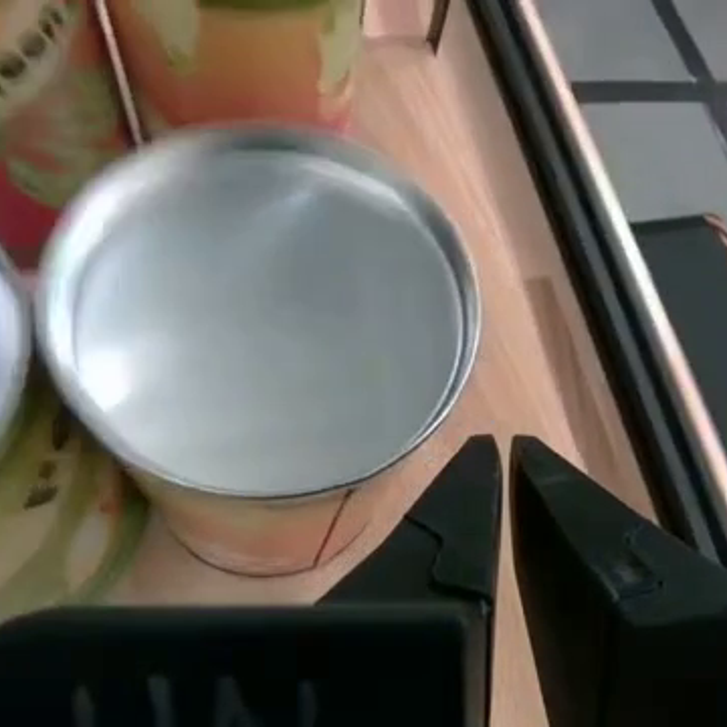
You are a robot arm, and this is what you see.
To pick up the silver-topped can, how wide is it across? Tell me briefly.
Roughly 0.07 m.
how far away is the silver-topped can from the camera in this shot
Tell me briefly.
Somewhere near 0.11 m.
